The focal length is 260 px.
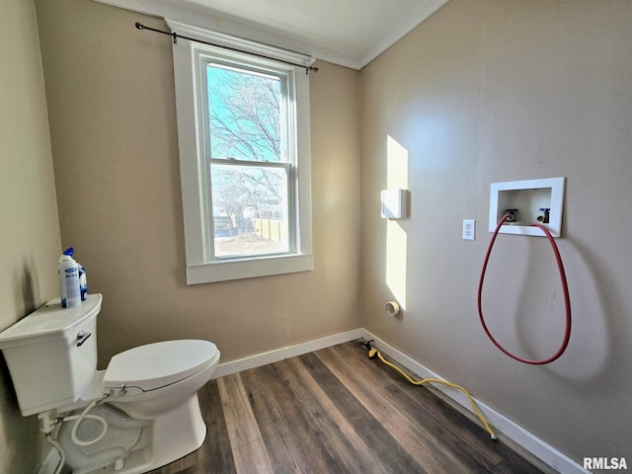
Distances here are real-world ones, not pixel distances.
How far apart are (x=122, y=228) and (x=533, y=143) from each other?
220cm

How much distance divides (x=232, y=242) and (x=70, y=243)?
2.90 ft

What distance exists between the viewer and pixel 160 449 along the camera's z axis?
1.24m

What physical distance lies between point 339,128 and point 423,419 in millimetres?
2091

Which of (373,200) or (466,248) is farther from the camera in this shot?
(373,200)

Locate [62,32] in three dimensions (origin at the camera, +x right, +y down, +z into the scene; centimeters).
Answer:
(-134, -108, 138)

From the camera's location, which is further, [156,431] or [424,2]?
[424,2]

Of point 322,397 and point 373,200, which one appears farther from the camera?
point 373,200

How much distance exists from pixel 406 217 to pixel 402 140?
55 centimetres

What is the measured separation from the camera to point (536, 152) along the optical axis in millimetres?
1172

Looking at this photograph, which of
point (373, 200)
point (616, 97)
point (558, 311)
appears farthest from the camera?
point (373, 200)

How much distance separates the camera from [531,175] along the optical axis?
1.19 m

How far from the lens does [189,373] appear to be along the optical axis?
122 cm

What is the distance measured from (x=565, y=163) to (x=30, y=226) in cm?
233

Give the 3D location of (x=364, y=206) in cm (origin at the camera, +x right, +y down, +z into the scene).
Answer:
(43, -26, 229)

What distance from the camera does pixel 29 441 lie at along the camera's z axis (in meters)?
1.06

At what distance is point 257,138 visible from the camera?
76.0 inches

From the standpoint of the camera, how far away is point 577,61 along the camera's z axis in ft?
3.39

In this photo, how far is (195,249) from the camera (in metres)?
1.71

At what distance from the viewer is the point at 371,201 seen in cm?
220

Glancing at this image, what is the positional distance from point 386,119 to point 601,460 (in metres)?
2.11

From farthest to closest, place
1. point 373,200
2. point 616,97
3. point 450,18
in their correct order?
point 373,200 → point 450,18 → point 616,97

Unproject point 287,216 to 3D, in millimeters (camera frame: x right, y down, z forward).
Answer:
(-225, -162, 2082)
